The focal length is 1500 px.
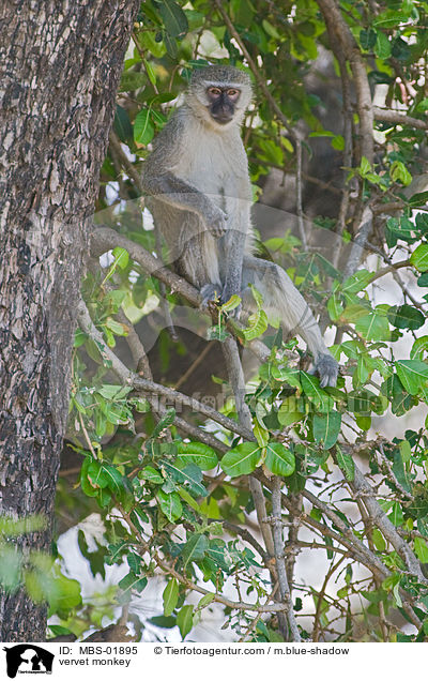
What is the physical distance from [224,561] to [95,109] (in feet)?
5.28

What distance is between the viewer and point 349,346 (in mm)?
5359

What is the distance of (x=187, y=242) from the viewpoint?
8.04 m

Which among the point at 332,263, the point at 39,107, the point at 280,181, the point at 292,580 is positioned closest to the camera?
the point at 39,107

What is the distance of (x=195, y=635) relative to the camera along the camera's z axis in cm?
694

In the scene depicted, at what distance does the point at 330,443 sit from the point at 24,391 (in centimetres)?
133

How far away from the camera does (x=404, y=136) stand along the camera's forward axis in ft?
26.1

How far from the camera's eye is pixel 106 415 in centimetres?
523

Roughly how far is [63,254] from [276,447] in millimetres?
1133

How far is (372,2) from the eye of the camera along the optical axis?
26.3 ft

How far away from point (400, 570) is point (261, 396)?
851 millimetres

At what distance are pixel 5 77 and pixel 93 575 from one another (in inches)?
158

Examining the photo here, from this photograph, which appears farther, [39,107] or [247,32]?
[247,32]

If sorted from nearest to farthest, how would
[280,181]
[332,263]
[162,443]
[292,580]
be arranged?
[162,443]
[292,580]
[332,263]
[280,181]

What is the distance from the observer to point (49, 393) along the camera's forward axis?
4.53 meters

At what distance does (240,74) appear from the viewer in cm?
812

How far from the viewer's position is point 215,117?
8.19 m

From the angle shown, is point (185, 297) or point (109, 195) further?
point (109, 195)

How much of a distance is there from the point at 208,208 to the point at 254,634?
10.1 ft

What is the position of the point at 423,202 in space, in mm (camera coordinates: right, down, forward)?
(991, -651, 7113)

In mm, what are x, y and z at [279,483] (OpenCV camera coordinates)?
(263, 571, 6008)

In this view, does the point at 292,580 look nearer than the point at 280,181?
Yes

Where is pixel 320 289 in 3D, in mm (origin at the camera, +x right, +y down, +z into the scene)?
(579, -276, 8164)
